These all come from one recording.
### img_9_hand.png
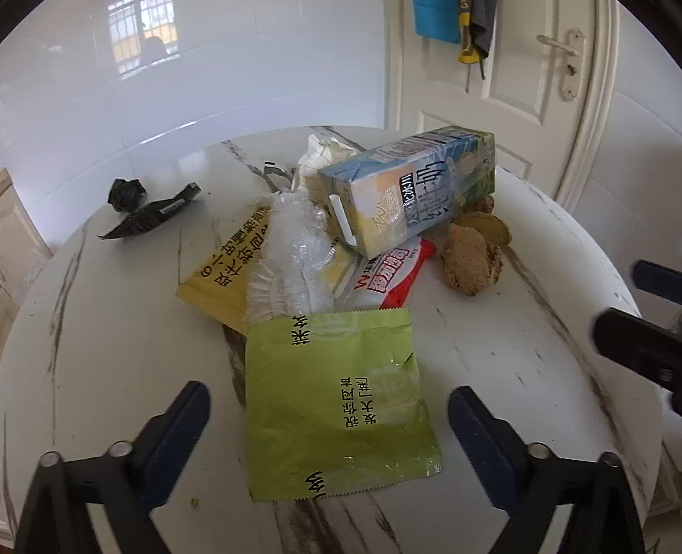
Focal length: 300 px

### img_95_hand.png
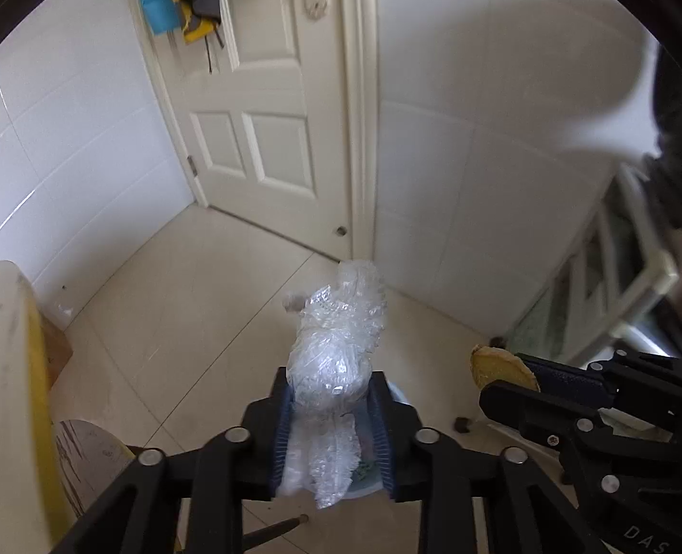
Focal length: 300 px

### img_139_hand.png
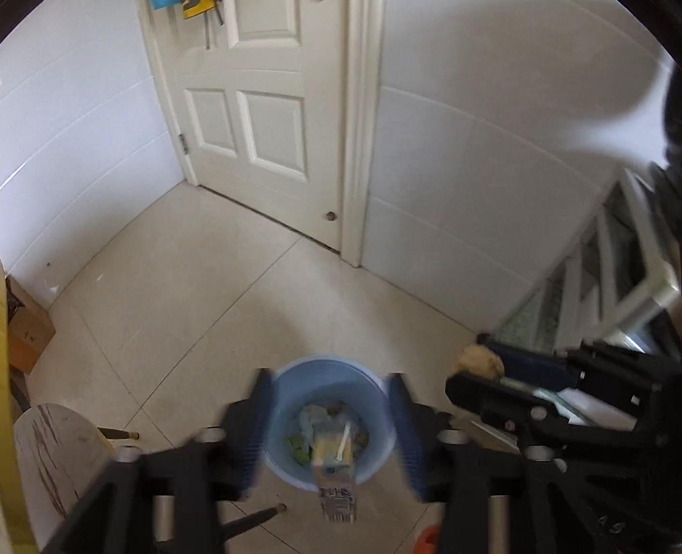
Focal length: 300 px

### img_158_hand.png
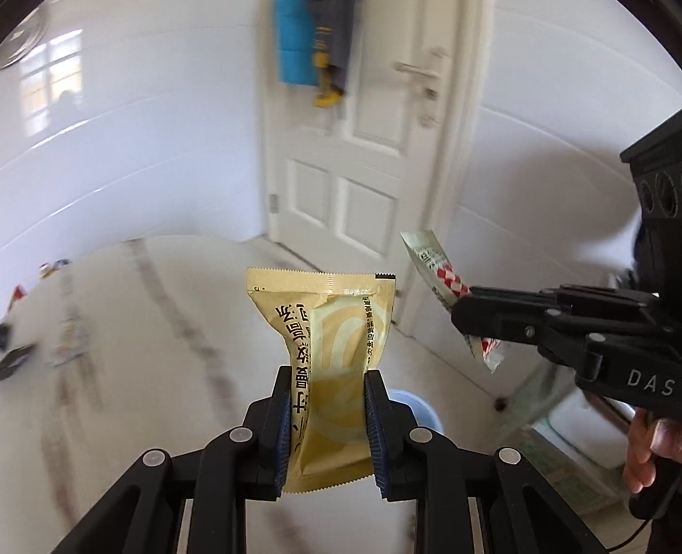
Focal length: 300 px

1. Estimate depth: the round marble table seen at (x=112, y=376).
roughly 20.7 cm
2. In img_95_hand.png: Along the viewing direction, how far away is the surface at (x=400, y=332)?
roughly 83.2 cm
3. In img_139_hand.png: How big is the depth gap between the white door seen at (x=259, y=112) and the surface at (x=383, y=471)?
roughly 15.8 cm
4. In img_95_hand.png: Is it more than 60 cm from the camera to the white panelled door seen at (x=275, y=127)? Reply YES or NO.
YES
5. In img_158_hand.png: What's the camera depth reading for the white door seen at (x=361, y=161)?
roughly 95.0 cm
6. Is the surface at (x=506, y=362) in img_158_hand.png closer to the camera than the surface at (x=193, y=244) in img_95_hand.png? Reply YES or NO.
YES
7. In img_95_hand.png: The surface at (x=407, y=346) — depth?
roughly 80.0 cm
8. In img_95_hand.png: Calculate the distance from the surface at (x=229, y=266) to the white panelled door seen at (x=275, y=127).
roughly 51.7 cm
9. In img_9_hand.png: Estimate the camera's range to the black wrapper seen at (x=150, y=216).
roughly 23.4 cm
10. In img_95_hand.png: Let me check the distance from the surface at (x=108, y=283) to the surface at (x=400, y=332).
roughly 121.3 cm
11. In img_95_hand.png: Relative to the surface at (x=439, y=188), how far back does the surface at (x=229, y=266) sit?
roughly 40.7 cm
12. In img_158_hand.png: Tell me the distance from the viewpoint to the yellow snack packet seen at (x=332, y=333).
roughly 11.0 cm
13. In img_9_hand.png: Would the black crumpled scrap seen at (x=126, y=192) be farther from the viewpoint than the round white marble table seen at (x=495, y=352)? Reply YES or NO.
YES
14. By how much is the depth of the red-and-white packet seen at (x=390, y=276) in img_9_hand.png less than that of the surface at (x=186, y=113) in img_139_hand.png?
70.7 cm
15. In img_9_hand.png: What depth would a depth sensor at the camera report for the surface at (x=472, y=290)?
roughly 16.8 cm
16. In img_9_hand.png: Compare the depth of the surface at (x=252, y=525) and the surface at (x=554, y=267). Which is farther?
the surface at (x=554, y=267)
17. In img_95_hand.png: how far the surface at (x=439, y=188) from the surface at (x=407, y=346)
roughly 42.4 cm
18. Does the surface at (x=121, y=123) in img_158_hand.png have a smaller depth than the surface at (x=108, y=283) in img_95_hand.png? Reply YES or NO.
YES
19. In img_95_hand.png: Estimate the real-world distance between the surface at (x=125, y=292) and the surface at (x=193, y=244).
roughly 35.8 cm
